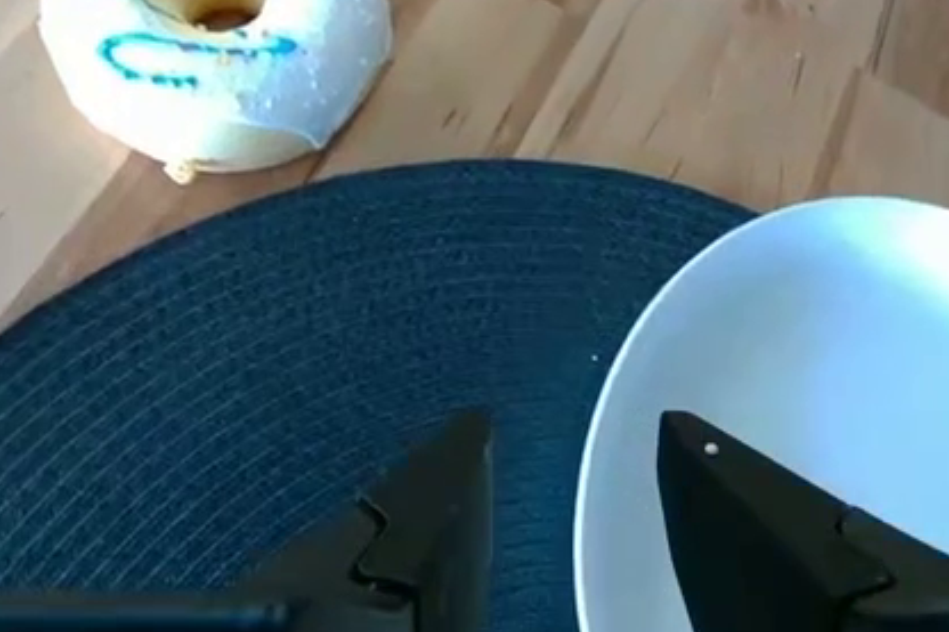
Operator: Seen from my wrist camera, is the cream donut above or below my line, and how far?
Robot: 6.7cm up
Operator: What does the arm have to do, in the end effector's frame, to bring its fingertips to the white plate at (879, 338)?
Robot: 9.8cm right / 2.6cm down / 11.2cm forward
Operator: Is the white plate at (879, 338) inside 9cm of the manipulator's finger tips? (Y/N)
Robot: N
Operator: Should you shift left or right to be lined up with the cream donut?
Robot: Left
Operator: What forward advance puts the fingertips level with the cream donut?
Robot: ~11.5cm
